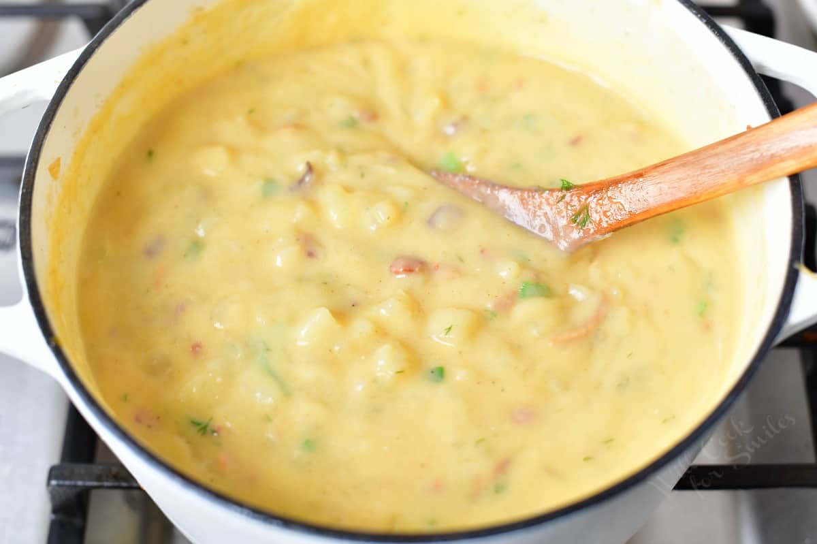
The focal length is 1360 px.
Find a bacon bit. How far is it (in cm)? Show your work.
Position in the image: (583, 327)
Opposite edges: (551, 343), (606, 309)
Size in the image = sqrt((606 - 551)^2 + (343 - 309)^2) = 65 px
Physical size: about 2.1 cm
Distance = focal length * physical size / size in the image = 1360 * 2.1 / 65 = 43.9 cm
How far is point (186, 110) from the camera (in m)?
0.525
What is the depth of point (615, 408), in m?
0.434
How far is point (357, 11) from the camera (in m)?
0.543
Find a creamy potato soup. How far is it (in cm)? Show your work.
Position in the image: (396, 289)
Opposite edges: (82, 259), (730, 323)
Size in the image = sqrt((730 - 82)^2 + (323 - 259)^2) = 651 px
Physical size: about 21.8 cm
Distance = focal length * physical size / size in the image = 1360 * 21.8 / 651 = 45.5 cm
